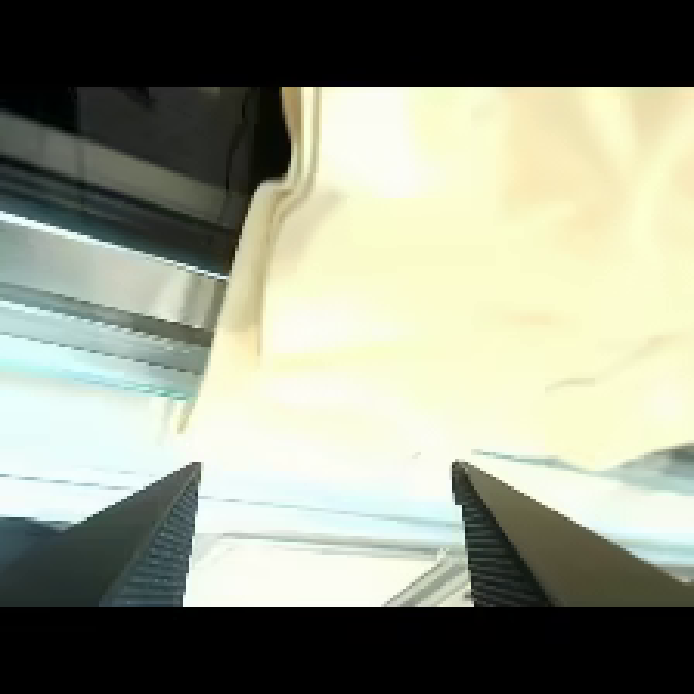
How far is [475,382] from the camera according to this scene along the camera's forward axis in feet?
1.02

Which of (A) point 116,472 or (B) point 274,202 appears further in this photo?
(A) point 116,472

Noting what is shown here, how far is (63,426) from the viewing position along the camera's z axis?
0.932 feet

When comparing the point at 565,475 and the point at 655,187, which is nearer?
the point at 655,187

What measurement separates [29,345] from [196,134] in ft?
0.32

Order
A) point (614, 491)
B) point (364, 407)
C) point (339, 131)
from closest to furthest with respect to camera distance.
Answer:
point (339, 131) → point (364, 407) → point (614, 491)

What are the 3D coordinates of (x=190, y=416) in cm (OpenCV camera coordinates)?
(-5.1, 2.2, 28.5)

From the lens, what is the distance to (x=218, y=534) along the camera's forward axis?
376 mm

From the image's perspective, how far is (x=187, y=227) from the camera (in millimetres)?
227

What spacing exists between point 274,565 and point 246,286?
0.734ft

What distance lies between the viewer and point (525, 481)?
1.304 ft

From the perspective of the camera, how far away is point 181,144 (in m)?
0.20

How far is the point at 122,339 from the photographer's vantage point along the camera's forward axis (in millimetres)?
254

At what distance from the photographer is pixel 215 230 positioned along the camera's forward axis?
0.757ft

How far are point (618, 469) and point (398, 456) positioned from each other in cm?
14.1

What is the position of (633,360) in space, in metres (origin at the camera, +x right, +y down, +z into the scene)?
(0.137, 0.001, 0.328)

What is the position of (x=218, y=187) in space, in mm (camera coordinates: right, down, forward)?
(-31, -50, 218)

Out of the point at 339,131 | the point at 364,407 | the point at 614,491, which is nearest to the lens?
the point at 339,131

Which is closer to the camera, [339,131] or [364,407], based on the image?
[339,131]

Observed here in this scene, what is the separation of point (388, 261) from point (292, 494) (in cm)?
15.4

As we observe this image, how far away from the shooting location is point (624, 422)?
36.7 centimetres

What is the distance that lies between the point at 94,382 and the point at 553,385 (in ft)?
0.64

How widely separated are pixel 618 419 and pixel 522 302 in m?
0.13
